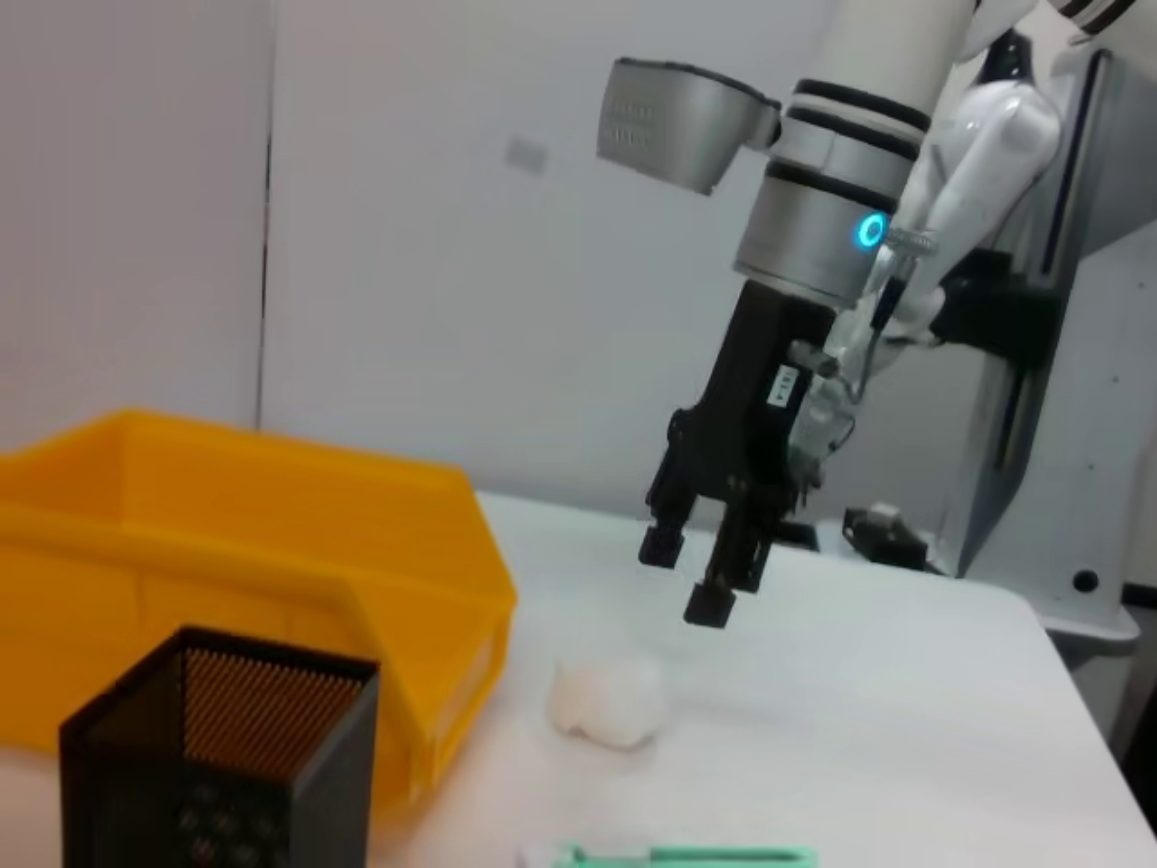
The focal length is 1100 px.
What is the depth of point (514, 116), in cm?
80.6
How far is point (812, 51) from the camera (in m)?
0.781
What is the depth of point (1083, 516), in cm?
194.9
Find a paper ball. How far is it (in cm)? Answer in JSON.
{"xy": [610, 700], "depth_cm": 52.9}
